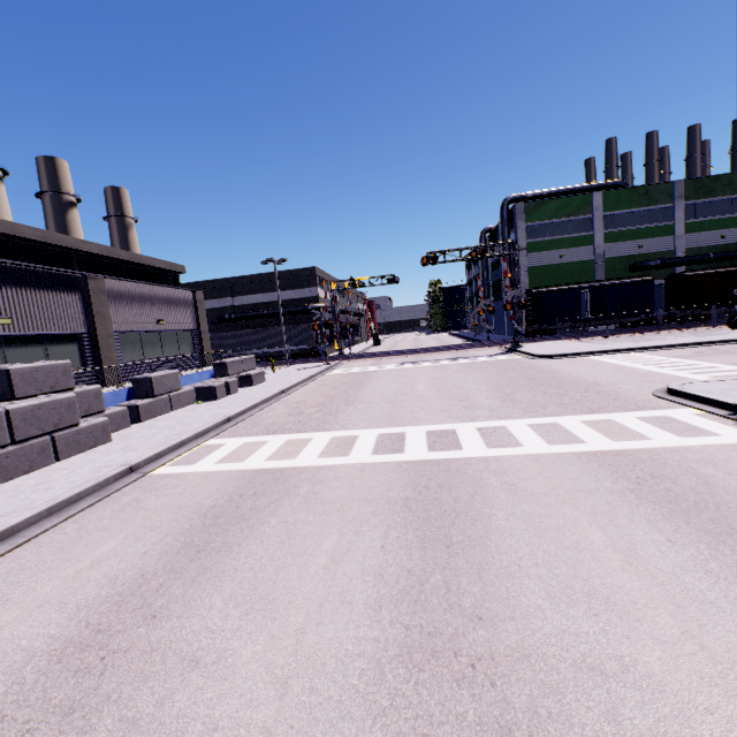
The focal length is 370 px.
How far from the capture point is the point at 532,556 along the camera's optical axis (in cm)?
475

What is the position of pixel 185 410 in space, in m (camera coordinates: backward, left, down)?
(-16.83, 8.34, 1.92)

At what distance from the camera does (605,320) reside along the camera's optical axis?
120 feet

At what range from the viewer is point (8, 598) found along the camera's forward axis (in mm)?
4992

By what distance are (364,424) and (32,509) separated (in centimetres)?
819

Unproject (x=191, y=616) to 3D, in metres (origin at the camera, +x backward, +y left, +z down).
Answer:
(-4.30, 2.06, 2.90)

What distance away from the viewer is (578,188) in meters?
40.6

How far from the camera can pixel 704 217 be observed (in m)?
38.8

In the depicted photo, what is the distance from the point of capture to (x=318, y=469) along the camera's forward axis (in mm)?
8578

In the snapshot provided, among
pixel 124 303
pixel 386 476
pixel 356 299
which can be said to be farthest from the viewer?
pixel 356 299

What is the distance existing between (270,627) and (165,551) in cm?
273

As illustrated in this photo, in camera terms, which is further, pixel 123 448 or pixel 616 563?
pixel 123 448

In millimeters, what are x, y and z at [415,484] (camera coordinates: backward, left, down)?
(-7250, -918, 2277)

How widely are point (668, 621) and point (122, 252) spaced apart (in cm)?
3433

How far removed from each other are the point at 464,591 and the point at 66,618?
4.82 meters

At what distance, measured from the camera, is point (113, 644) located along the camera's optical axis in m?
4.02

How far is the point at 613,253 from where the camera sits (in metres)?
40.3

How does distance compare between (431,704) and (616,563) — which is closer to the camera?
(431,704)

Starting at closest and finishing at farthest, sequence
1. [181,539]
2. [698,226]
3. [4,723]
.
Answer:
[4,723], [181,539], [698,226]

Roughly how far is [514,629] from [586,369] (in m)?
17.8

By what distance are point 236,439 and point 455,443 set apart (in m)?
7.00

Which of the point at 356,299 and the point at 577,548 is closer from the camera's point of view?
the point at 577,548

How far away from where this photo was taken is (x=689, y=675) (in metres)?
3.06
